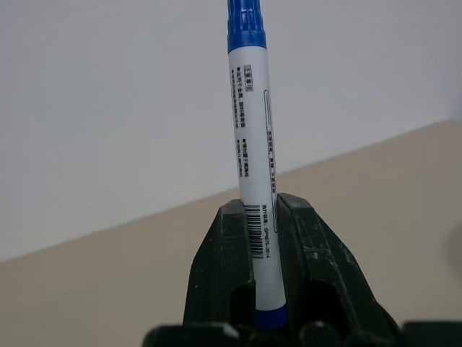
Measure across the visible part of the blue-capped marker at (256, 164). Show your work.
Physical size ≈ 1.2 cm
Opposite edges: (237, 166), (274, 163)
Size in pixels = √((274 - 237)² + (166 - 163)²) = 37 px
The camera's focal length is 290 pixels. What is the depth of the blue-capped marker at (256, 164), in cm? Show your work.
Depth = focal length × physical size / size in pixels = 290 × 1.2 / 37 = 9.4 cm
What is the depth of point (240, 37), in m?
0.086
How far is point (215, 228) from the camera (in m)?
0.075
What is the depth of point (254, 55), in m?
0.086
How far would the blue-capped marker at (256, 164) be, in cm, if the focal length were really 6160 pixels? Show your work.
Depth = focal length × physical size / size in pixels = 6160 × 1.2 / 37 = 199.8 cm
